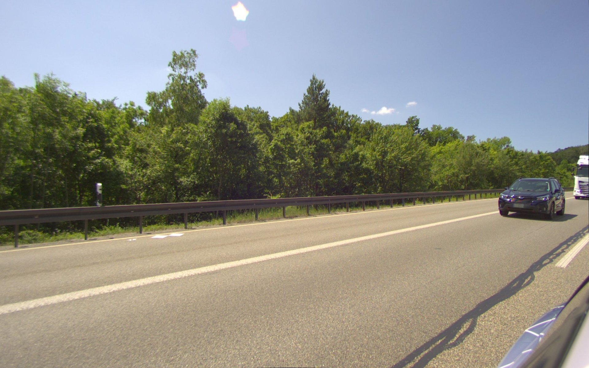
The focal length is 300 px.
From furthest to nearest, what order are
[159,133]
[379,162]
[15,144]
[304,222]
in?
1. [379,162]
2. [159,133]
3. [15,144]
4. [304,222]

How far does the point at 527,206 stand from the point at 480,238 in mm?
6595

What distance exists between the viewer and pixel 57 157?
43.2 feet

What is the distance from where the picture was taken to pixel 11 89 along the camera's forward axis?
1411 cm

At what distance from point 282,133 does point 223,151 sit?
4.40 m

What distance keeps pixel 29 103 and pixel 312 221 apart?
11720 mm

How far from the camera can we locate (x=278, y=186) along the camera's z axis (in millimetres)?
21558

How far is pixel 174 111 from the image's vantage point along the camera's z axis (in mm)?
20750

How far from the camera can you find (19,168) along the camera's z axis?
12366 mm

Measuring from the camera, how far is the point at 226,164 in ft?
69.5

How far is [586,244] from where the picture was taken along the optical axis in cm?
742

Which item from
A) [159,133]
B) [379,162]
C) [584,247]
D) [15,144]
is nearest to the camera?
[584,247]

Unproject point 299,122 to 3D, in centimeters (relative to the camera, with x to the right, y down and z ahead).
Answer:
(82, -497, 2698)

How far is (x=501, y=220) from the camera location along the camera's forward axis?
11.6m

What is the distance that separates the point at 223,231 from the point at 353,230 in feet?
12.3

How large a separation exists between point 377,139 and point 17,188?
25107 mm

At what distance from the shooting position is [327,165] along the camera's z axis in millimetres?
24783

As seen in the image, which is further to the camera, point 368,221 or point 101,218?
point 368,221

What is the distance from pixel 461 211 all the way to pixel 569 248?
26.1 feet

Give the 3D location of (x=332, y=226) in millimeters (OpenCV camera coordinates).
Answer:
(1325, 1404, 9569)

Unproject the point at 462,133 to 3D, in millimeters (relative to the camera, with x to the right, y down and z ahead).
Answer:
(39425, -10360, 69829)

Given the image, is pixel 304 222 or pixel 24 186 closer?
pixel 304 222

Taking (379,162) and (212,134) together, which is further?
(379,162)
